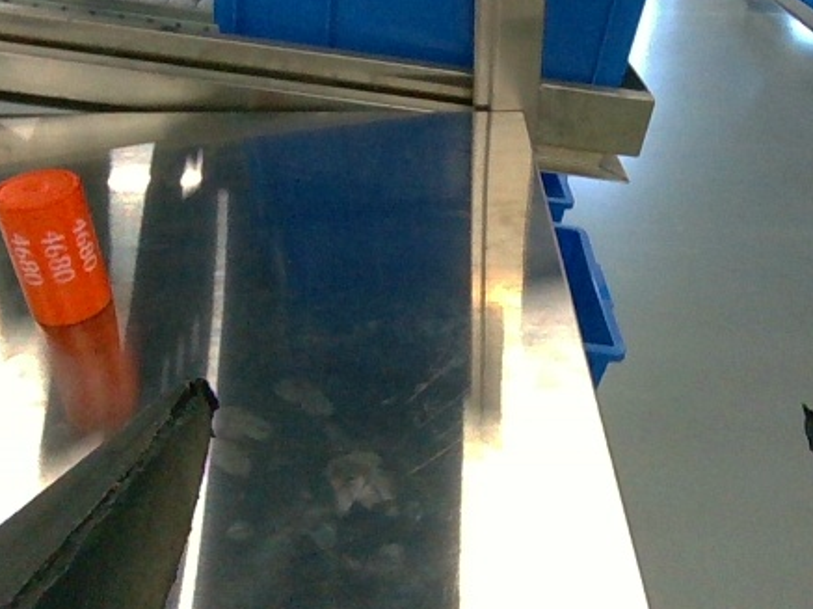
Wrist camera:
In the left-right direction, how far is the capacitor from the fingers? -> Left: 23.1 cm
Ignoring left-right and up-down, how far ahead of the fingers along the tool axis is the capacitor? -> 28.0 cm
